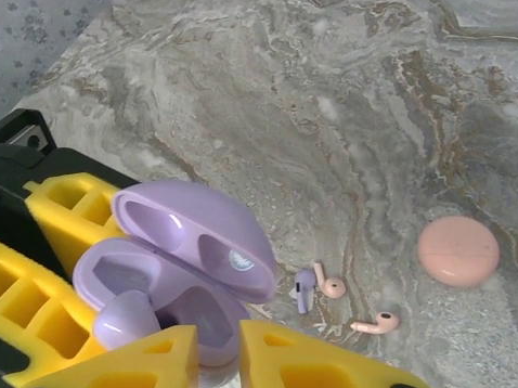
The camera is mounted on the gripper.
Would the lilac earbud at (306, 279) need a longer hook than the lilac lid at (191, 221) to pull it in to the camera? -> yes
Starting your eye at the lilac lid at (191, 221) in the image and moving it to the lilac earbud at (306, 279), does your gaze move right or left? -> right
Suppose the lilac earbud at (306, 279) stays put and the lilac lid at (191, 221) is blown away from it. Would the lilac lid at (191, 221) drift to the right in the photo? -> no
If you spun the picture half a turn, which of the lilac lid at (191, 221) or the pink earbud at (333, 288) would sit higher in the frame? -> the pink earbud
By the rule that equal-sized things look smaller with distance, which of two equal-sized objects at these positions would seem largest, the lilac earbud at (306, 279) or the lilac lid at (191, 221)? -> the lilac lid
